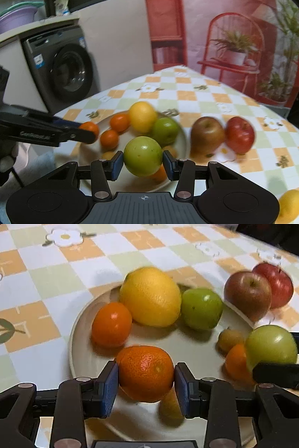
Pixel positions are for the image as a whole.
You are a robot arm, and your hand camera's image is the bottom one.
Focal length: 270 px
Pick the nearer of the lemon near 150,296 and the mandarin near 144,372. Closer: the mandarin
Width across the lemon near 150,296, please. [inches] That'd be about 2.4 in.
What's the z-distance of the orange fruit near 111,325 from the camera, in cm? Maybe 22.6 cm.
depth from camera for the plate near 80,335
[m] The plate near 80,335 sits about 0.226 m away.
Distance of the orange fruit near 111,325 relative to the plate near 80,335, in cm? The distance is about 2.9 cm.
